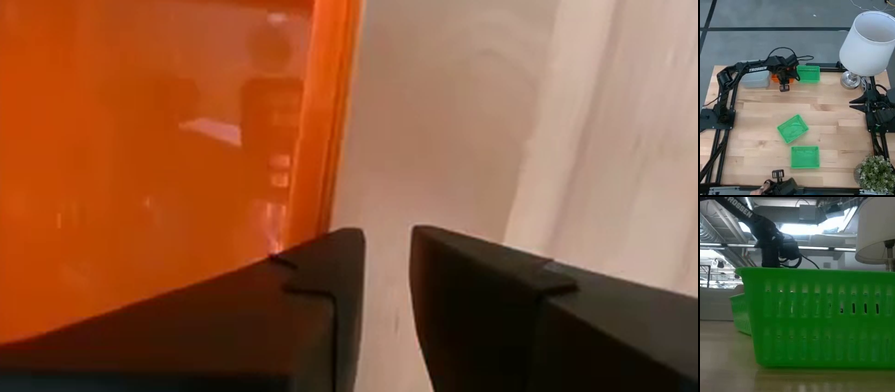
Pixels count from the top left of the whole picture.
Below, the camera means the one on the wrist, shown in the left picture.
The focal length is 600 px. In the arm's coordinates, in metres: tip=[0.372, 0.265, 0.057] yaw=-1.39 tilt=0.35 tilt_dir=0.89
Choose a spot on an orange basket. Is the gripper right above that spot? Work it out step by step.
Orange basket: at (68, 92)
Going straight down, the gripper lands at: (418, 200)
Error right in the picture ≈ -0.099 m
Error up in the picture ≈ 0.031 m
Picture right, in the arm's axes = (cos(yaw), sin(yaw)) = (cos(-1.39), sin(-1.39)) = (0.180, -0.984)
Picture up, in the arm's axes = (-sin(yaw), cos(yaw)) = (0.984, 0.180)
Move = error right · picture right + error up · picture up = -0.099 · (0.180, -0.984) + 0.031 · (0.984, 0.180) = (0.013, 0.103) m
Target = tip + move = (0.372, 0.265) + (0.013, 0.103) = (0.385, 0.368) m
Length of the move = √(0.013² + 0.103²) = 0.104 m
Lined up (within 0.02 m)? 0.104 ≥ 0.02, so no
